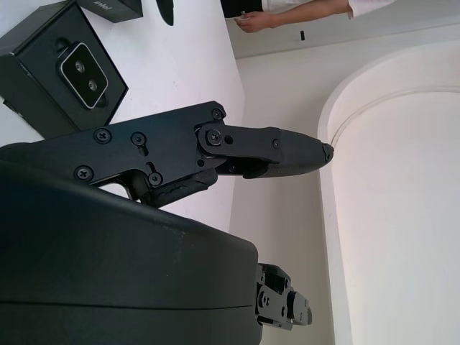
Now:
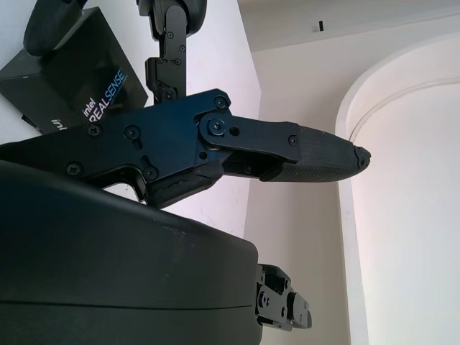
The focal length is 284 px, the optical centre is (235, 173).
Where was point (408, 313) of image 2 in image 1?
[388, 311]
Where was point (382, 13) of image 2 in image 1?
[360, 26]
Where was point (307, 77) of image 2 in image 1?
[289, 84]
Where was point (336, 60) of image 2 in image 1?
[317, 68]
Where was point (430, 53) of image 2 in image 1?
[405, 64]
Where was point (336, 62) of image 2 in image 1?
[317, 71]
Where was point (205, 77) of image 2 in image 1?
[191, 78]
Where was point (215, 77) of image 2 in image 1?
[201, 79]
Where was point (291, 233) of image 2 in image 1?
[274, 235]
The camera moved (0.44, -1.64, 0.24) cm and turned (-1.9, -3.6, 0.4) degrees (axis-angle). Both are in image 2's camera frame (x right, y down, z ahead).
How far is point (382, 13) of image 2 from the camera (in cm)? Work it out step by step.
Match in image 1: (360, 26)
Lens distortion: small
With the camera's turn undone = (360, 26) rotated by (1.9, 3.6, -0.4) degrees = (383, 8)
Shift in y = 8 - 13 = -5 px, too small to triangulate
Estimated depth: about 98.0 cm
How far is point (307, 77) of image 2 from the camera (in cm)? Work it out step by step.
Match in image 1: (289, 84)
Lens distortion: small
With the camera's turn undone = (289, 84) rotated by (1.9, 3.6, -0.4) degrees = (308, 72)
Shift in y = 72 - 77 = -5 px, too small to triangulate
Estimated depth: about 90.7 cm
